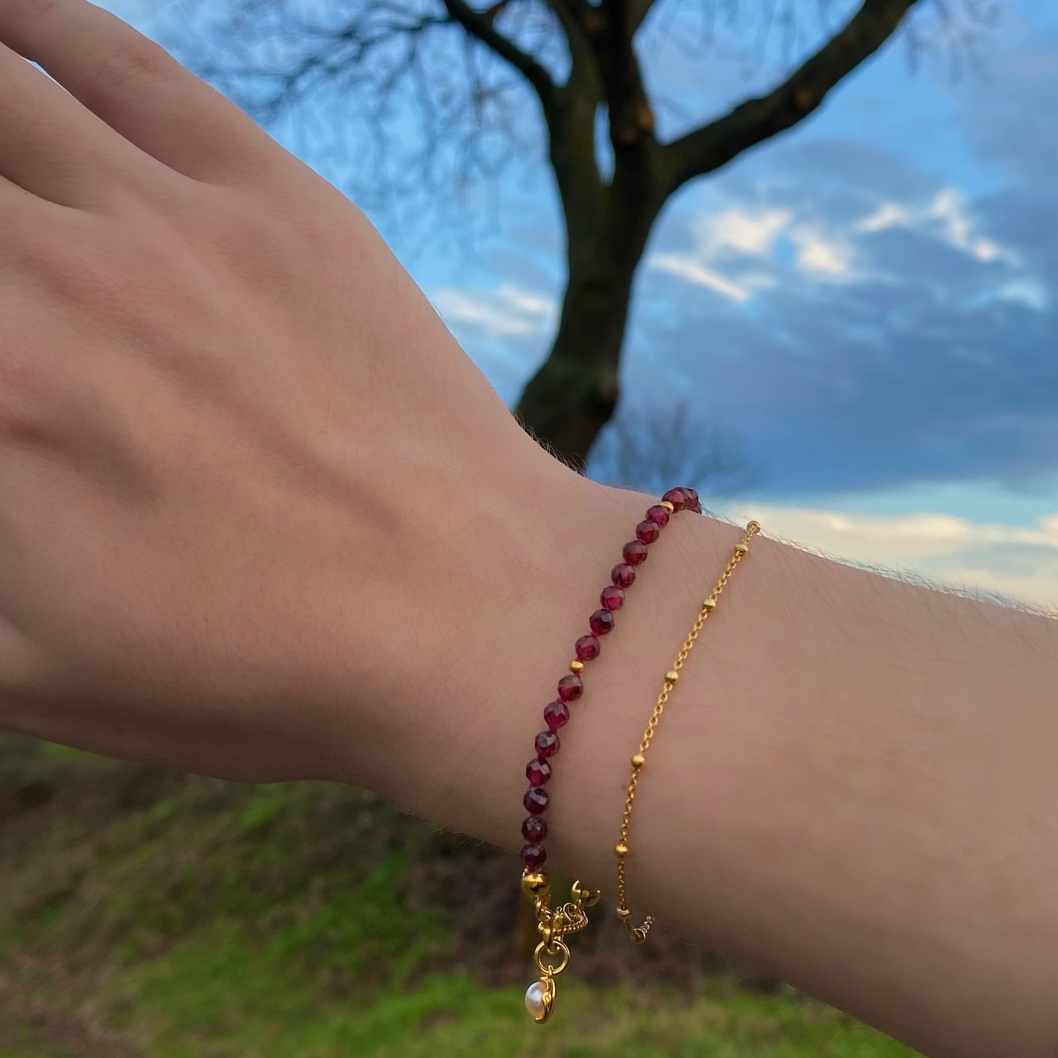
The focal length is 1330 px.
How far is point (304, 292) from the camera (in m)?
0.197
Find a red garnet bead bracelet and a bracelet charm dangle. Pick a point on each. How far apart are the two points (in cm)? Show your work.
Red garnet bead bracelet: pixel (547, 750), depth ~ 17.2 cm
Bracelet charm dangle: pixel (553, 937), depth ~ 18.7 cm
Gap in the image plane ~ 2.9 cm
Depth gap = 18.7 - 17.2 = 1.5 cm
Distance = sqrt(gap in the image plane**2 + depth gap**2) = sqrt(2.9**2 + 1.5**2) = 3.3 cm
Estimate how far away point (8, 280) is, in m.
0.193
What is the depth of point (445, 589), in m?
0.180
